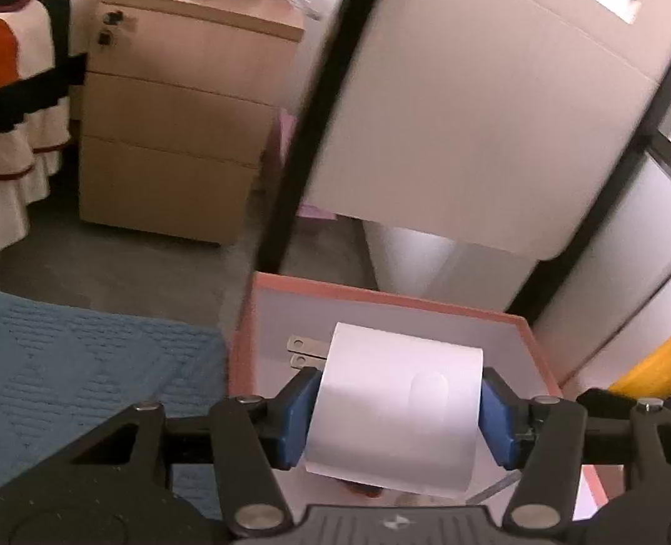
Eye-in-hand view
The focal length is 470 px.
extra depth of point (346, 162) over point (585, 535)	330 millimeters
point (282, 188) camera depth	383 millimeters
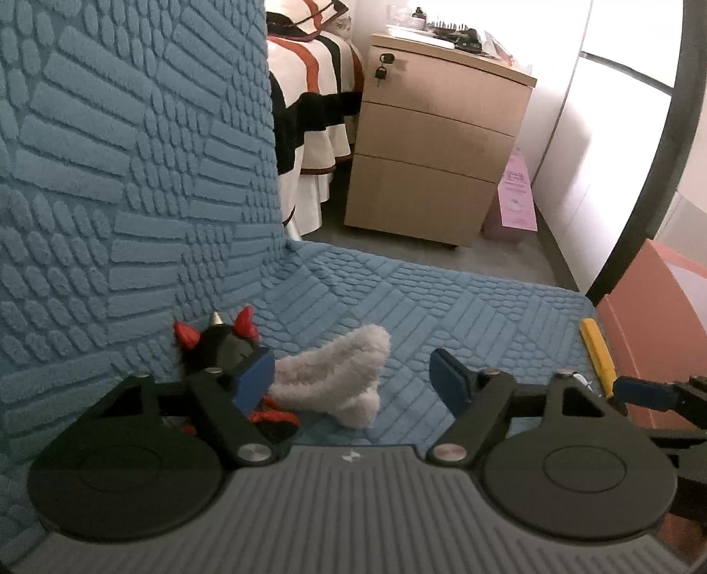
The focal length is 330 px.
extra depth of point (416, 393) over point (373, 343)	70 millimeters
point (507, 140) camera depth	728 millimeters
